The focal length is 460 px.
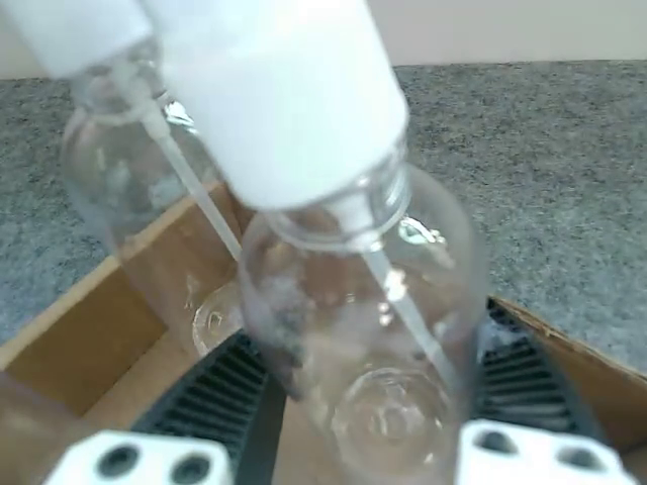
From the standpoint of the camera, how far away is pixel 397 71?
0.843 ft

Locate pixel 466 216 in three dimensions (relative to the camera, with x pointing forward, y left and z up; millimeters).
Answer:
(186, -58, 10)

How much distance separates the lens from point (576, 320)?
155mm

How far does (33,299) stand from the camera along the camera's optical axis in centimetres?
18.3

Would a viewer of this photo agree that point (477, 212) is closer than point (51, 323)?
No

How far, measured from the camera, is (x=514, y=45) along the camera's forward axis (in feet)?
0.806

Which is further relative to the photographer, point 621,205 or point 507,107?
point 507,107

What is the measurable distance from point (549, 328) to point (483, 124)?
13.6cm

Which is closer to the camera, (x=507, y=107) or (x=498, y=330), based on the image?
(x=498, y=330)

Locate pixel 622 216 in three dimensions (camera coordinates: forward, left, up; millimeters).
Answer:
(180, -118, 10)

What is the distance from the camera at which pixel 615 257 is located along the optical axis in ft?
0.555

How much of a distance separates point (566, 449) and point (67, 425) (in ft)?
0.457

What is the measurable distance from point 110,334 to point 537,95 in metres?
0.220

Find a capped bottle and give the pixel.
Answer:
(364, 304)

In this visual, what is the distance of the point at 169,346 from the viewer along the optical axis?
0.161m

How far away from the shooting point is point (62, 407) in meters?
0.140

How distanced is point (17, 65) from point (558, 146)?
31.6cm

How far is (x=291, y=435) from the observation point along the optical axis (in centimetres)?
13.9
